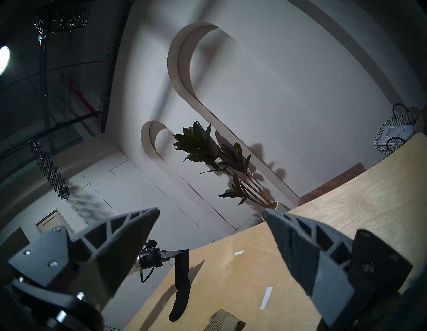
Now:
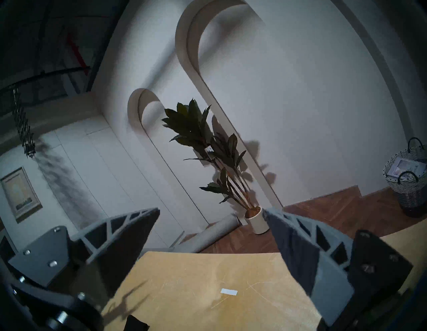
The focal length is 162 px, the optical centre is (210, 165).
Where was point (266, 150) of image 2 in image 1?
[270, 149]
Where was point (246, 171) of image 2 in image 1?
[256, 172]
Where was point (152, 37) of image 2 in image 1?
[148, 76]
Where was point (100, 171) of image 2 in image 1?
[128, 200]
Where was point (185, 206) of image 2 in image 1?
[209, 217]
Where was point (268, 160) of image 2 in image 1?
[273, 158]
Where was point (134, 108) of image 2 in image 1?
[146, 139]
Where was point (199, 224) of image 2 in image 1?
[224, 229]
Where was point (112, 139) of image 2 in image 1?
[133, 170]
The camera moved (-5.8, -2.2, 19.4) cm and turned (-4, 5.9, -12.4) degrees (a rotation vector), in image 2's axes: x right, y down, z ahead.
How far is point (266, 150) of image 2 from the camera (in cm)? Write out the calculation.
Same point in image 1: (270, 149)
Lens distortion: small
Corrected for the turn = (270, 149) rotated by (4, -5.9, 12.4) degrees = (255, 149)
Shift in x = 255 − 266 = -11 px
Pixels from centre = 255 − 210 = 45 px
Depth = (focal length × move right − pixels from centre × move ahead) / shift = (162 × (-5.8) − 45 × 19.4) / (-11) = (-939.6 − 873) / (-11) = -1812.6 / (-11) = 164.8 cm
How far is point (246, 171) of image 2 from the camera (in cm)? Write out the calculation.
Same point in image 1: (256, 172)
Lens distortion: small
Corrected for the turn = (256, 172) rotated by (4, -5.9, 12.4) degrees = (237, 168)
Shift in x = 237 − 246 = -9 px, too small to triangulate
Estimated depth ≈ 166.2 cm
